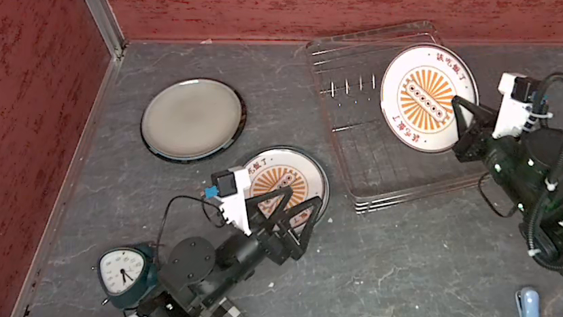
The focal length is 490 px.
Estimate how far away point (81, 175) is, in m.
1.025
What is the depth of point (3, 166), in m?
0.846
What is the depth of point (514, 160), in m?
0.669
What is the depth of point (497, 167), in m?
0.680
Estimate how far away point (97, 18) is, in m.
1.200
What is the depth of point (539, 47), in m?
1.256
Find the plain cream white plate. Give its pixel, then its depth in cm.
(190, 120), 105.7 cm
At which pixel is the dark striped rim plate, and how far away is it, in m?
(188, 120), 1.055 m
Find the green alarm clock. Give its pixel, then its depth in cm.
(132, 271), 83.3 cm
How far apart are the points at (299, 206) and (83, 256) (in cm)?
47.5
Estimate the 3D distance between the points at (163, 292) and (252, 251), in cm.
12.8
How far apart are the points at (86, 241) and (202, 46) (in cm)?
53.0
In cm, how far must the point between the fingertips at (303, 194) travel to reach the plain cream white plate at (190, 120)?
41.2
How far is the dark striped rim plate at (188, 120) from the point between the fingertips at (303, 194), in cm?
41.2
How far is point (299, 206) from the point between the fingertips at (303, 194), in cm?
6.5
